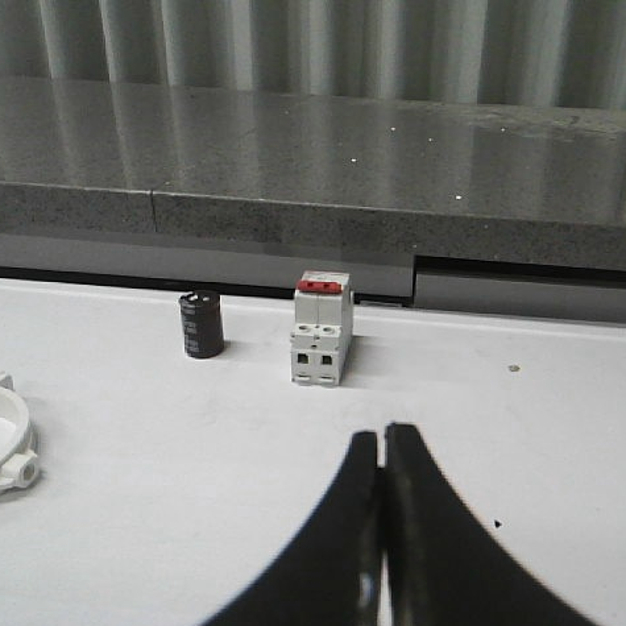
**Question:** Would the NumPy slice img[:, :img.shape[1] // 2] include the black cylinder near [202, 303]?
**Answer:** yes

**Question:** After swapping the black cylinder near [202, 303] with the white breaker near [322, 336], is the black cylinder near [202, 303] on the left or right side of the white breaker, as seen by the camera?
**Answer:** right

